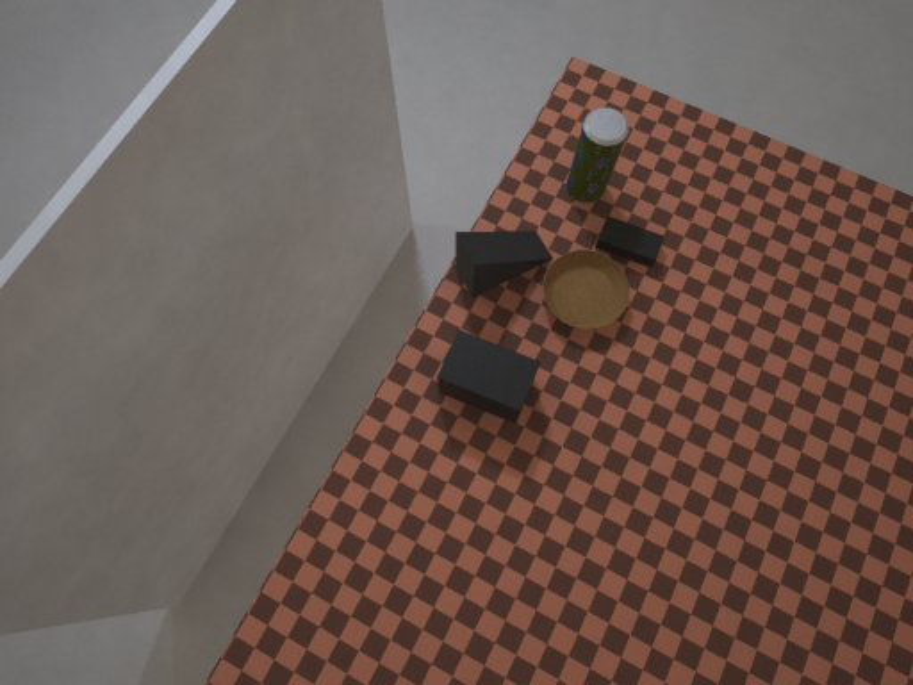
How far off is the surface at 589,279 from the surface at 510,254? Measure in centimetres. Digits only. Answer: 11.4
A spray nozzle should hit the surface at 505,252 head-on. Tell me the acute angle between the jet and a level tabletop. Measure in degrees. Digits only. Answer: 50
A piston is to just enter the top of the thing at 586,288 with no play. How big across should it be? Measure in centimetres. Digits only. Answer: 10.5
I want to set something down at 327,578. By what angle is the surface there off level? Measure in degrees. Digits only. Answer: 0
